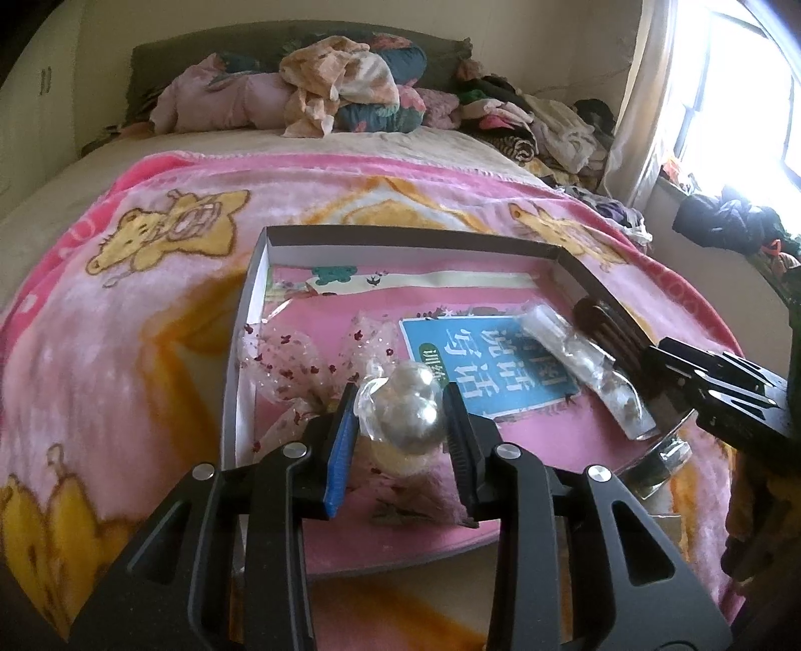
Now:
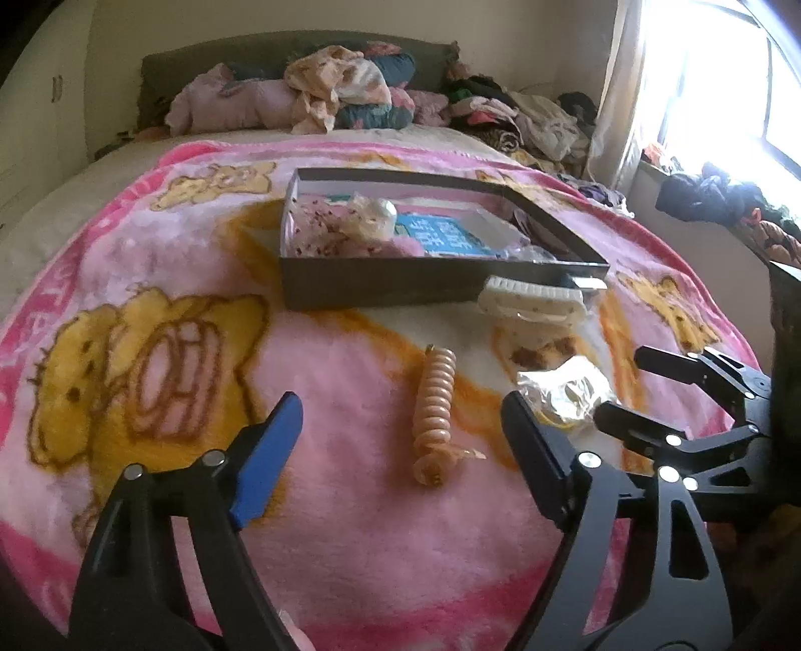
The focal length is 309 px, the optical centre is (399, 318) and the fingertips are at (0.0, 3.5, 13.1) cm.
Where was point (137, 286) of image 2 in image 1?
[58, 457]
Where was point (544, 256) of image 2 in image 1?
[629, 390]
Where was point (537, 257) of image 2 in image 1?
[618, 391]
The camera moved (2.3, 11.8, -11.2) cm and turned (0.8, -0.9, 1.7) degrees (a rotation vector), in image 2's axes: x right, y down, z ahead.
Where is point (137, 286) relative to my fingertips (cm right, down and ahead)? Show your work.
Same point in image 1: (58, 457)
Lens distortion: too large to triangulate
Depth by eye ≈ 18.5 cm
Right of the camera ≈ -21.7 cm
Down from the camera ≈ -2.6 cm
From the fingertips = (right, down, depth) − fingertips = (-21.7, -2.6, 18.5) − (0.0, 3.5, 13.1) = (-21.7, -6.1, 5.4) cm
If I closed now, would that point be between the fingertips? no
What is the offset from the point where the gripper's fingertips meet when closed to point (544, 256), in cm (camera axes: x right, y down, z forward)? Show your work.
Same point in image 1: (629, 390)
Lens distortion: too large to triangulate
Depth by eye ≈ 28.9 cm
Right of the camera ≈ 14.9 cm
Down from the camera ≈ -6.4 cm
From the fingertips = (right, down, depth) − fingertips = (14.9, -6.4, 28.9) − (0.0, 3.5, 13.1) = (14.9, -9.9, 15.8) cm
If I closed now, would that point be between the fingertips? no
